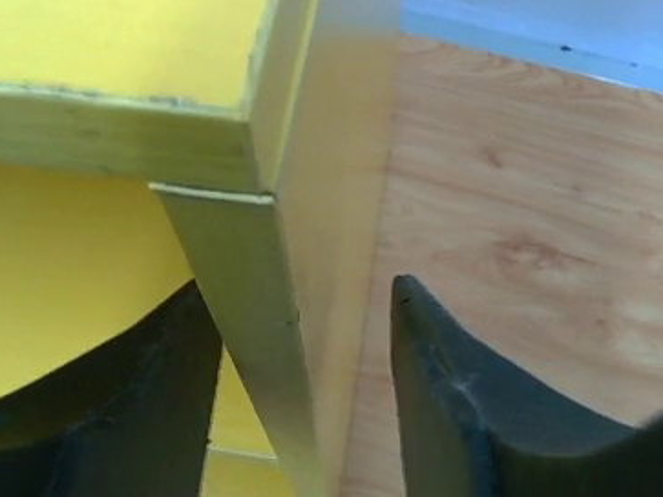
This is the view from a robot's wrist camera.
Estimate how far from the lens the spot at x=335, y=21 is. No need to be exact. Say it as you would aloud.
one hundred six millimetres
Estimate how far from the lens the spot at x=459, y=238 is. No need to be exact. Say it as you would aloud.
four hundred thirty-seven millimetres
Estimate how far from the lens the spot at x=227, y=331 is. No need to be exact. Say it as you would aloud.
one hundred seventeen millimetres
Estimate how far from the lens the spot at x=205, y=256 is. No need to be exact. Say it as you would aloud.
ninety-two millimetres
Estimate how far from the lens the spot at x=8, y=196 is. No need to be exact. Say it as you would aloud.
two hundred forty-three millimetres
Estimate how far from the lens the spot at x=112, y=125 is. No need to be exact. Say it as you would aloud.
sixty-nine millimetres
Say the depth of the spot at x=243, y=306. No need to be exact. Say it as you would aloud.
one hundred seven millimetres
